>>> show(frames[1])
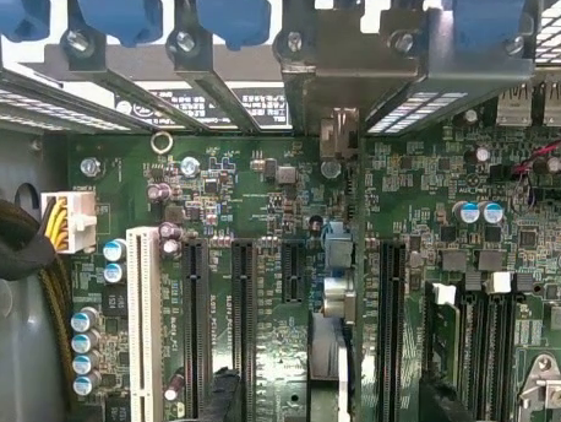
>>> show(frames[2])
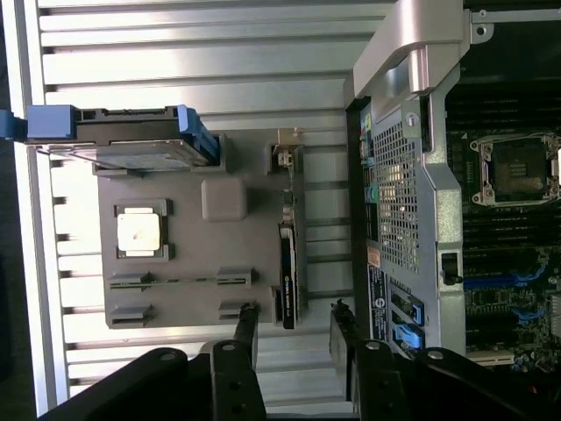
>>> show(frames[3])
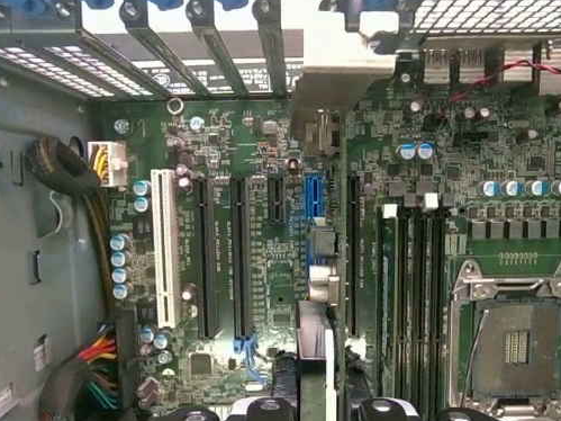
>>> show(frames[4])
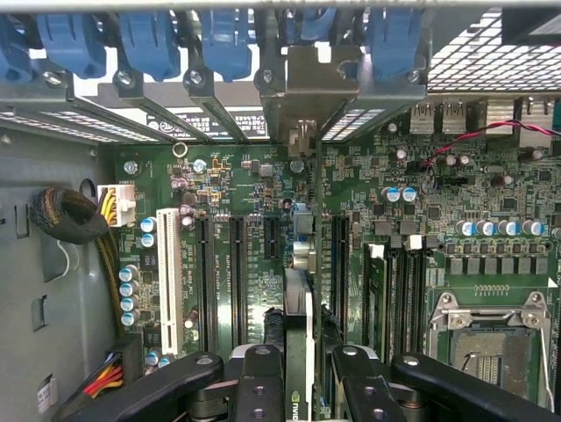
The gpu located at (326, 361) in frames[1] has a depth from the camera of one hundred thirty-four millimetres.
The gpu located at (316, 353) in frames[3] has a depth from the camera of one hundred thirty-two millimetres.
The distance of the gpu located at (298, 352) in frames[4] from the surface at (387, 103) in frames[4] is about ninety-five millimetres.
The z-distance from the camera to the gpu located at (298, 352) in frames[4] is one hundred thirty-two millimetres.
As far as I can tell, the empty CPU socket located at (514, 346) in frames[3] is two hundred forty-six millimetres from the camera.
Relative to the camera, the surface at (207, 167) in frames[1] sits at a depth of two hundred two millimetres.
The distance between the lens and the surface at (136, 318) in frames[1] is one hundred ninety-four millimetres.
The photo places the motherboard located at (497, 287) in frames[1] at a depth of one hundred eighty-one millimetres.
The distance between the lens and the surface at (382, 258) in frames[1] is one hundred ninety-seven millimetres.
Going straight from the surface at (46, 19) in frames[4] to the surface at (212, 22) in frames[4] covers forty millimetres.
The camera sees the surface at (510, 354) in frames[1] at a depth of one hundred ninety-six millimetres.
